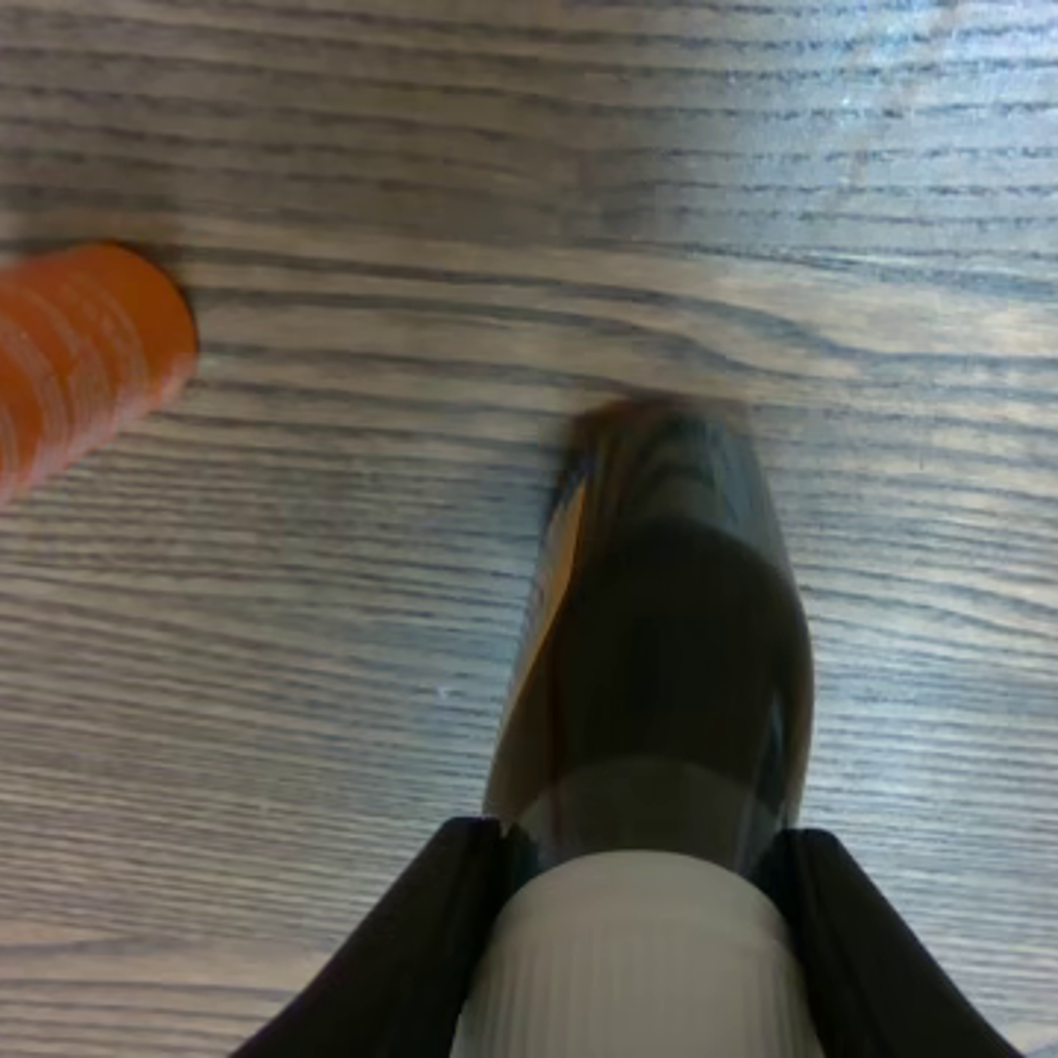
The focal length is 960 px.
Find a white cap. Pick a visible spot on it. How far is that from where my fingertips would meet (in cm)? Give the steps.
Where the fingertips would meet: pixel (626, 869), depth ≈ 9.5 cm
White cap: pixel (642, 965), depth ≈ 7.0 cm
Ahead = object depth - fingertip depth = 7.0 - 9.5 = -2.5 cm
Right of the fingertips ≈ 0.1 cm
Down from the fingertips ≈ -0.2 cm
Total distance = √(ahead² + right² + down²) = √((-2.5)² + 0.1² + (-0.2)²) = 2.5 cm
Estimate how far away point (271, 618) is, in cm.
17.7
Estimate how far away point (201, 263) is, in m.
0.15
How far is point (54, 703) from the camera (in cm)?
18.9
